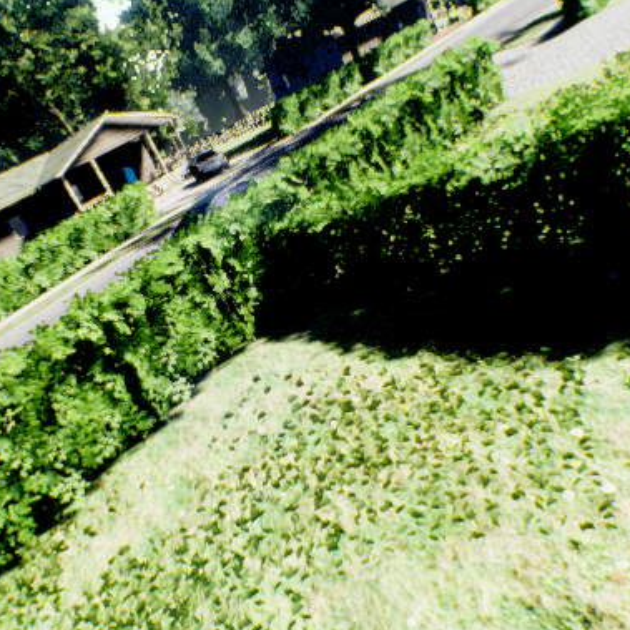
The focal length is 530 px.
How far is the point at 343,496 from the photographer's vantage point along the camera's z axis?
5.10 m

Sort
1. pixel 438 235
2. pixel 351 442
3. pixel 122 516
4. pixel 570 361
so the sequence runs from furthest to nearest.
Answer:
pixel 438 235 → pixel 122 516 → pixel 351 442 → pixel 570 361

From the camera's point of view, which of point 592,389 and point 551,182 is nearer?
point 592,389

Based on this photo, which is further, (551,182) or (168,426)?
(168,426)

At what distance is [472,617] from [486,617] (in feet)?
0.27

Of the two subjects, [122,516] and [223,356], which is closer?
[122,516]

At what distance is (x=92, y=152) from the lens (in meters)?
34.0

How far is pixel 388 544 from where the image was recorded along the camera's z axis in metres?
4.44

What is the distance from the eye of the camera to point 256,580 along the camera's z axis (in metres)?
4.59

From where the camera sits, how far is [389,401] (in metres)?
6.06

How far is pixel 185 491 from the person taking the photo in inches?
240

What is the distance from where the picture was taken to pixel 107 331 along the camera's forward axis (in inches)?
273

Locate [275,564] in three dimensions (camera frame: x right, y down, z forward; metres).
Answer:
(-0.37, 2.12, 4.65)

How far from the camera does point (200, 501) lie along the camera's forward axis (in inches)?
230

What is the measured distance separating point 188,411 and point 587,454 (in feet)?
16.9

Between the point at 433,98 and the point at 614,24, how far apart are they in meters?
9.05

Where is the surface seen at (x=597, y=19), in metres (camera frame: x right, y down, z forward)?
(10.33, -11.05, 20.75)

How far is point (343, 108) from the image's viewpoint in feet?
109

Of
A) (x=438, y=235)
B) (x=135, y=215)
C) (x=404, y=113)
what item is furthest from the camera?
(x=135, y=215)

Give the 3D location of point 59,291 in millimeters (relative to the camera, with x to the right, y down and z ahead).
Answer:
(-10598, -970, 20739)

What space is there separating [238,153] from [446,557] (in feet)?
127

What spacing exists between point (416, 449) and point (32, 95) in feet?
188

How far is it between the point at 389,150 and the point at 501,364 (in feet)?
23.9
